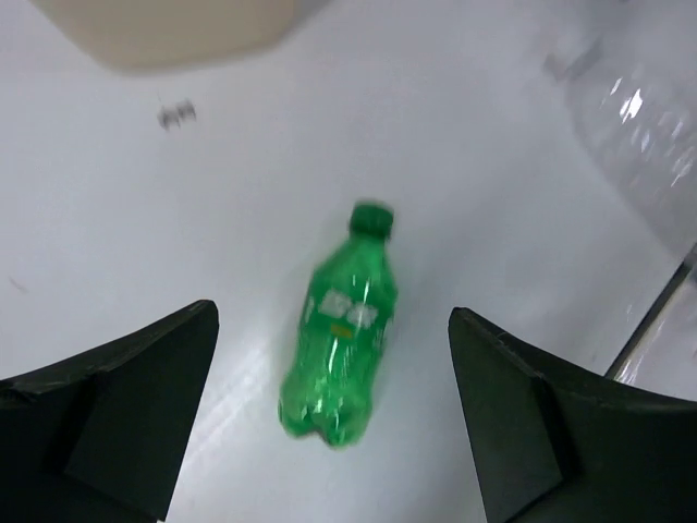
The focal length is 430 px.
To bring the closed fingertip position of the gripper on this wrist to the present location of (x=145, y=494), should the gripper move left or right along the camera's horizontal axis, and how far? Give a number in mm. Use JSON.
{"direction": "left", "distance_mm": 42}

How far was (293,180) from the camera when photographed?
0.333 metres

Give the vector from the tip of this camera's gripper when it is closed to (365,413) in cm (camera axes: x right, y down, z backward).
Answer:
(1.7, 7.8, -12.3)

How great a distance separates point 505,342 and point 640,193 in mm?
321

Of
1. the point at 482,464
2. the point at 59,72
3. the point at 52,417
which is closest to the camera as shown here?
the point at 52,417

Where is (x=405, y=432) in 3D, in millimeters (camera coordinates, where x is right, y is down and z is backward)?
(41, 120, -307)

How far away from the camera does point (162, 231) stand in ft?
1.056

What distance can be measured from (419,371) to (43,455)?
271mm

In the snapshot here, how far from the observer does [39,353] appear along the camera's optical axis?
303 millimetres

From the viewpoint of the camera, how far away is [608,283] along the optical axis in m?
0.331

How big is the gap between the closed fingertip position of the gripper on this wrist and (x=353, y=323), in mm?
112

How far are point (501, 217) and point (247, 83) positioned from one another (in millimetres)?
230

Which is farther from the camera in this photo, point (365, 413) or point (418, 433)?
point (418, 433)

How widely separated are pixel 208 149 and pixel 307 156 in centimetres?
7.8

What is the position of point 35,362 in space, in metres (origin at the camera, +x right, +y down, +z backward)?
(-0.224, 0.069, -0.302)

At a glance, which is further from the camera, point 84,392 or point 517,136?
point 517,136

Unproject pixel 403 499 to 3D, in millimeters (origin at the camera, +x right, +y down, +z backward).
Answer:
(39, 165, -299)

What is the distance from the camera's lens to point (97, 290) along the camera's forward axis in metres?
0.312

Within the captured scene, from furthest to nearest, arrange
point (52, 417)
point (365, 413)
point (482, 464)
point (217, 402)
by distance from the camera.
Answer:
point (217, 402) > point (365, 413) > point (482, 464) > point (52, 417)

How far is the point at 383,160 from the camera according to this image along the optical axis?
0.339 m

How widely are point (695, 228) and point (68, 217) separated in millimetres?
492

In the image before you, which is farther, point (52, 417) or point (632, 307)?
point (632, 307)

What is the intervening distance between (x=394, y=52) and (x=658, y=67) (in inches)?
8.99

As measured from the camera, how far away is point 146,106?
0.337 m

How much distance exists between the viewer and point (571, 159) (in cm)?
34.7

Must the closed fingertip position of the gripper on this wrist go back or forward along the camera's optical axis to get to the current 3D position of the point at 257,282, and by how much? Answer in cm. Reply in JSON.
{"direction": "forward", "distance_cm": 17.0}

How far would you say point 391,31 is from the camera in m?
0.358
